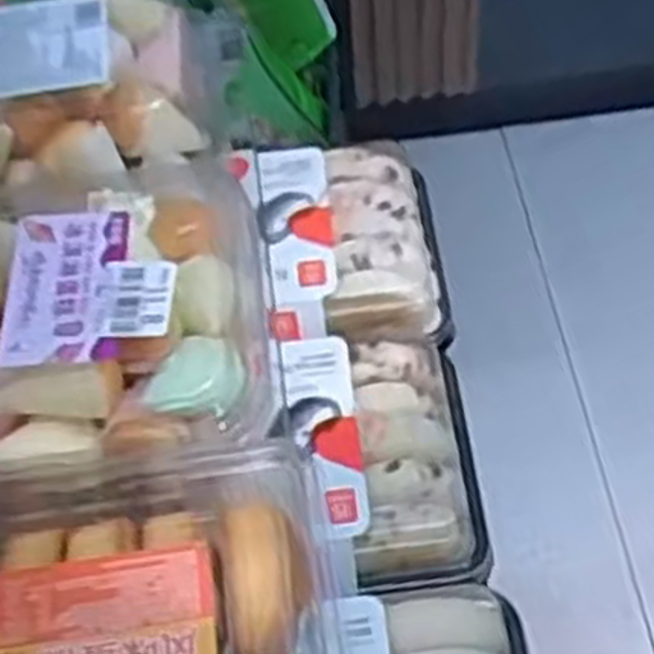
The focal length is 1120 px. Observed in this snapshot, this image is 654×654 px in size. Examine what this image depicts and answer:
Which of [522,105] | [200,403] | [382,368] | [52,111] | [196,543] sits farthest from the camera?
[522,105]

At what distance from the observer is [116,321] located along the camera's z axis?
1.432 feet

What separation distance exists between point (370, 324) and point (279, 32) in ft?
1.890

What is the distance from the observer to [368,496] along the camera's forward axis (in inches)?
22.64

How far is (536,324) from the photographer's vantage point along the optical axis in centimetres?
181.5

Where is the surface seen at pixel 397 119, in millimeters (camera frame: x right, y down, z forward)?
(104, -304, 1671)

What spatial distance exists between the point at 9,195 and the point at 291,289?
0.639 feet

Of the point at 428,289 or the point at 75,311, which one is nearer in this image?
the point at 75,311

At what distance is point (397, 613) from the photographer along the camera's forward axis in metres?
0.535

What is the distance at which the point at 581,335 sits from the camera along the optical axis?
1.838 metres

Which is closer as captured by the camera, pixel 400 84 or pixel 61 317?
pixel 61 317

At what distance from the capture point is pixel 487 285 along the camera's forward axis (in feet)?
5.850

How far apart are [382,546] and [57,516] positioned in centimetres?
20.2

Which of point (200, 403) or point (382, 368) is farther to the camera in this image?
point (382, 368)

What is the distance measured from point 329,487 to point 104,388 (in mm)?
165

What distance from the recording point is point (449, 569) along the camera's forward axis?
57.4cm

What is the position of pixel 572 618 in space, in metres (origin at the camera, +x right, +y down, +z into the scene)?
(0.311, 0.368, 1.394)

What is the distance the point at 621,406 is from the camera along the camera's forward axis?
6.186ft

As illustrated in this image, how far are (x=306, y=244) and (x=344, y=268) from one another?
27mm

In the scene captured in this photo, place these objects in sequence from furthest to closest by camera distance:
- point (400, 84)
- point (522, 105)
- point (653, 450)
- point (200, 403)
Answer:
point (653, 450) → point (522, 105) → point (400, 84) → point (200, 403)

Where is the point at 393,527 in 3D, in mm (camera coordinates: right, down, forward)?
(33, 101, 561)

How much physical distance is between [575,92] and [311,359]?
116.3cm

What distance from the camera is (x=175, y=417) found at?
438 mm
